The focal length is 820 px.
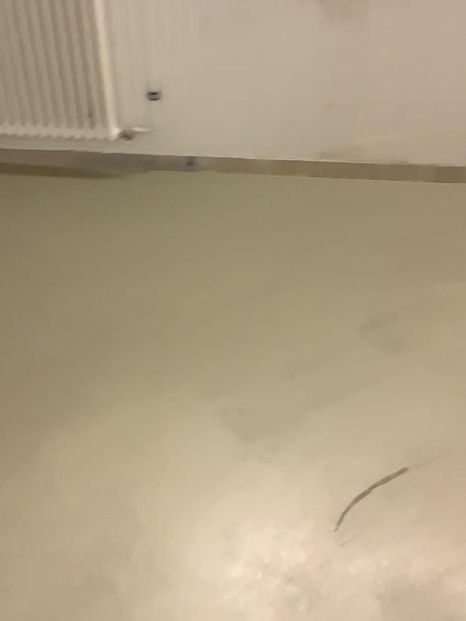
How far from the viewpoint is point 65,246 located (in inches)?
109

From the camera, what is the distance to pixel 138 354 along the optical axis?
2.32 meters

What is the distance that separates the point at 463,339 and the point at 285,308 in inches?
20.3

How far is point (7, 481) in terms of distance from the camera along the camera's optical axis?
6.37 feet

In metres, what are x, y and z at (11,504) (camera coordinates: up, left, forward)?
(-0.44, 0.50, 1.89)

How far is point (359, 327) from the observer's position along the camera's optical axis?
7.84ft

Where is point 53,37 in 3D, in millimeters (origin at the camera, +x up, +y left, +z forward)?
(980, 645, 2874)

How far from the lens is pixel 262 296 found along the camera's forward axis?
252 cm

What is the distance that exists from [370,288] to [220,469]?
2.80 feet

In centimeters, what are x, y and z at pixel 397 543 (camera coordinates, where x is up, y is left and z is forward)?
(-49, -35, 179)

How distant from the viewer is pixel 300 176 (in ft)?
10.3

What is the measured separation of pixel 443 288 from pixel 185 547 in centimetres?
120

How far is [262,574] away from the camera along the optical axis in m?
1.74

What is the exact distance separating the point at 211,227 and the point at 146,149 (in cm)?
52

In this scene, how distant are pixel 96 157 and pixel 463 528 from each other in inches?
80.1

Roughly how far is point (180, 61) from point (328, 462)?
1.63 m

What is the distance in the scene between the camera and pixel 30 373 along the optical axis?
2.25 metres

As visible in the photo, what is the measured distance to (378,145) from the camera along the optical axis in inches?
119
